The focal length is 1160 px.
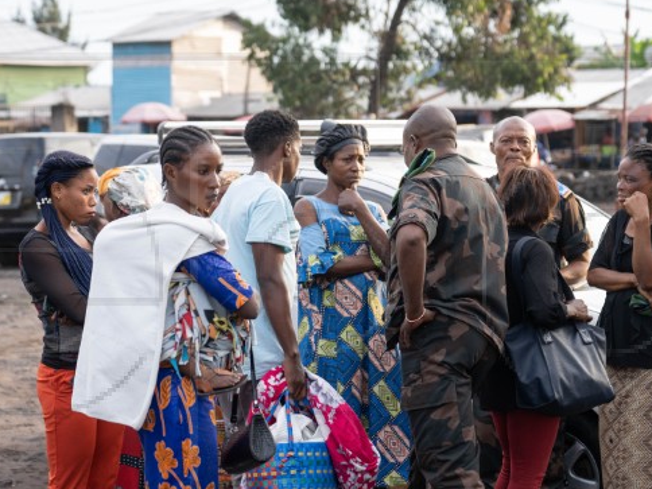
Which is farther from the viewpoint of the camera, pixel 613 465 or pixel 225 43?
pixel 225 43

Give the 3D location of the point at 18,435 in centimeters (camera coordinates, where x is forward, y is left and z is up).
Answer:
(756, 201, -125)

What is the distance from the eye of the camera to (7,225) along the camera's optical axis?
16.0m

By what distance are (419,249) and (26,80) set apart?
53.6m

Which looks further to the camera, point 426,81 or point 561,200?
point 426,81

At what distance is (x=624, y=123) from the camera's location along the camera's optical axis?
24118 millimetres

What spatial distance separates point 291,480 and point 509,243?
1.25 metres

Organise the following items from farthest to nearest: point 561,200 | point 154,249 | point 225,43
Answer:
point 225,43 → point 561,200 → point 154,249

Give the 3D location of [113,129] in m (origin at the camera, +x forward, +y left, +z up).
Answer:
(49.75, 9.14, 4.93)

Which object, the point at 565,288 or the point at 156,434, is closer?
the point at 156,434

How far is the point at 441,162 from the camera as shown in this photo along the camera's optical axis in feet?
14.6

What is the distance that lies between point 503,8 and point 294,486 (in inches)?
925

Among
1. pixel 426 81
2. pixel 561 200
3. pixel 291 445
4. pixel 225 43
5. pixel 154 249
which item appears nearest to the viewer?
pixel 154 249

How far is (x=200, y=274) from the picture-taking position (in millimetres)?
3749

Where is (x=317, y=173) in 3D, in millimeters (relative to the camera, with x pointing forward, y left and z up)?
(6966, 53, 430)

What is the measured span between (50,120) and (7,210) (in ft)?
108

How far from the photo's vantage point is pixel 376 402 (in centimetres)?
523

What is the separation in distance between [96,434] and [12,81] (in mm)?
52867

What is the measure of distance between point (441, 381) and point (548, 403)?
1.36 feet

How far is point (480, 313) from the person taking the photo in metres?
4.34

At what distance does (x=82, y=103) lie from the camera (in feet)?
172

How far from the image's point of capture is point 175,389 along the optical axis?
3.78 meters

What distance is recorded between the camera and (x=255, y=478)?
4461 mm
